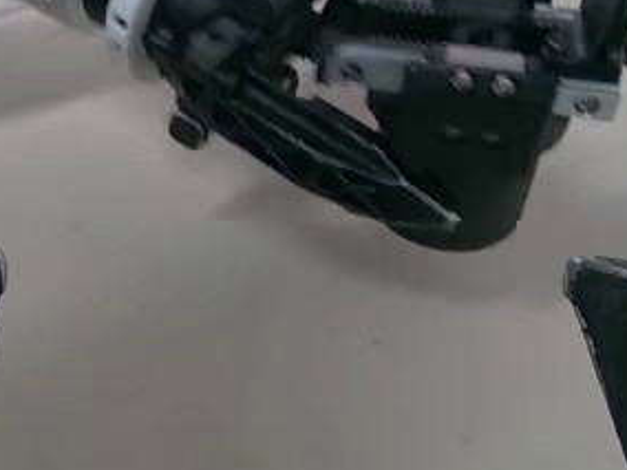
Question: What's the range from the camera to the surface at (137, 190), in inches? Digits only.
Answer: 11.4

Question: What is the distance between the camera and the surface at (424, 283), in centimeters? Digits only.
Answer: 27.2

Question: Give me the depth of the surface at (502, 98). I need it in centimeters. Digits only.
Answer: 22.9

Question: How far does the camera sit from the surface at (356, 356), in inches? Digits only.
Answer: 10.0

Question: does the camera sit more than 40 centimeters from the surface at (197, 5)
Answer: no

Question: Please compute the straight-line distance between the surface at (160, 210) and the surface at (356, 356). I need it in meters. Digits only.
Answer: 0.082

